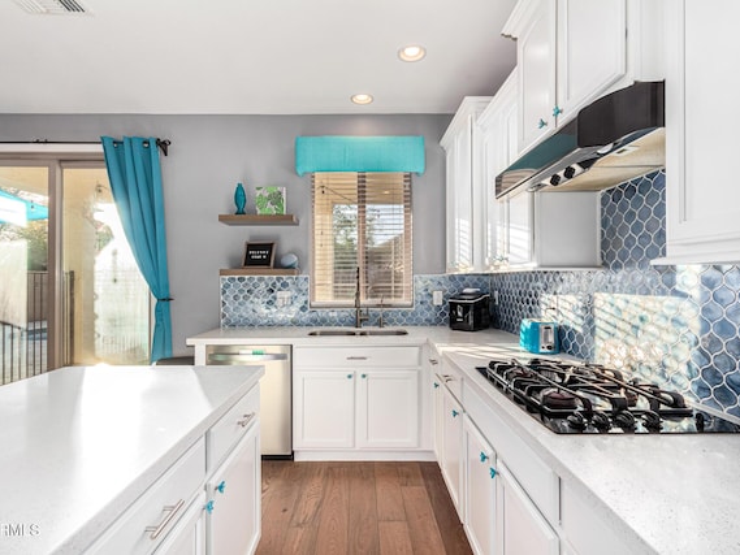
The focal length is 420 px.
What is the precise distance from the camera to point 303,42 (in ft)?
8.00

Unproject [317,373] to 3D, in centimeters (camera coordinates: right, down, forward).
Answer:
(-36, 66, 286)

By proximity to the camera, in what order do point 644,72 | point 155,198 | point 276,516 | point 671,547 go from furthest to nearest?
point 155,198 > point 276,516 > point 644,72 > point 671,547

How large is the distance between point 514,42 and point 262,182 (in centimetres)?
211

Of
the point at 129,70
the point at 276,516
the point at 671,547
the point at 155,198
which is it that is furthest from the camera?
the point at 155,198

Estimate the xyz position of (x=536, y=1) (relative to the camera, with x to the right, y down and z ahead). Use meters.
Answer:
(0.64, -1.06, 1.62)

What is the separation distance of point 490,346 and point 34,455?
2.07 metres

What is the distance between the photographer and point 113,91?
305 centimetres

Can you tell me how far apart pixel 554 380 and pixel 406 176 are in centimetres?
236

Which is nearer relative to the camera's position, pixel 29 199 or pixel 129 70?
pixel 129 70

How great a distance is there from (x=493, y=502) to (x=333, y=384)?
1553mm

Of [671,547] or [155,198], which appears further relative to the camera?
[155,198]

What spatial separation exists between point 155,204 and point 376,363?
7.21ft

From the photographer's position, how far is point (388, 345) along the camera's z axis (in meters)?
2.86

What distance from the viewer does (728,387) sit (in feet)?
3.95

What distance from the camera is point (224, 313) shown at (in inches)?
136

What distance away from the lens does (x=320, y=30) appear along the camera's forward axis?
7.63 ft

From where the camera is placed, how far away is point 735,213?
0.79m

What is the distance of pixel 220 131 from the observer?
11.4ft

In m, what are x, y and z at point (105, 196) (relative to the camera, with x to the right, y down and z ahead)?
(-2.23, -0.68, 3.50)

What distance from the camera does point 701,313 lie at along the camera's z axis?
1.31 meters

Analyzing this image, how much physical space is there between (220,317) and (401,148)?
2.05 meters

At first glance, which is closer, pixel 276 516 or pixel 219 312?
pixel 276 516
